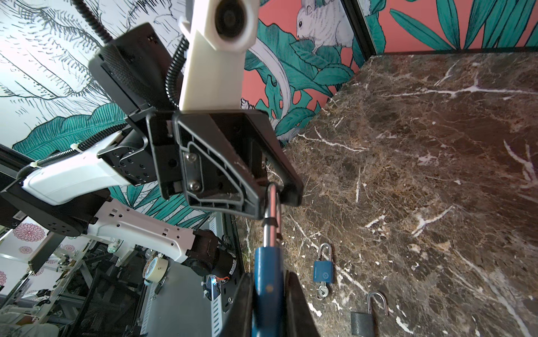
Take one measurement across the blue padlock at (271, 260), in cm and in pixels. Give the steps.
True size ≈ 1.2 cm
Edge pixels: (254, 260), (283, 260)
Size in the image = 283 - 254 = 29 px
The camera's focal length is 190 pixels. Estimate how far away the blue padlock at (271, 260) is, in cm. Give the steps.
Depth = focal length · true size / size in the image = 190 · 1.2 / 29 = 7.9 cm
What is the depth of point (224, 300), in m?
0.48
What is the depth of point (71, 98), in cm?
52.1
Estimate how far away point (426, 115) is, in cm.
39.9
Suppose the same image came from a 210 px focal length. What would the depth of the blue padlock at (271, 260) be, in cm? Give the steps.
Depth = focal length · true size / size in the image = 210 · 1.2 / 29 = 8.7 cm
